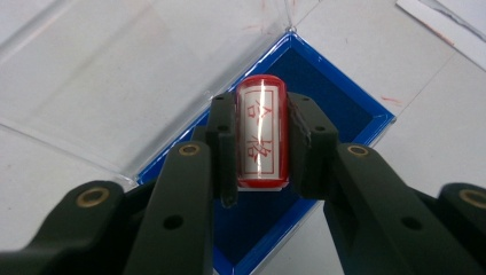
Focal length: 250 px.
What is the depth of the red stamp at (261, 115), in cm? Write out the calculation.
Real span ≈ 4.9 cm
Edges: (261, 75), (261, 190)
Apparent span = 190 − 75 = 115 px
Depth = focal length × real span / apparent span = 250 × 4.9 / 115 = 10.7 cm
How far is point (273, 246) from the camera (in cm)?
13.5
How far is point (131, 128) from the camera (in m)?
0.167
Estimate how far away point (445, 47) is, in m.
0.167
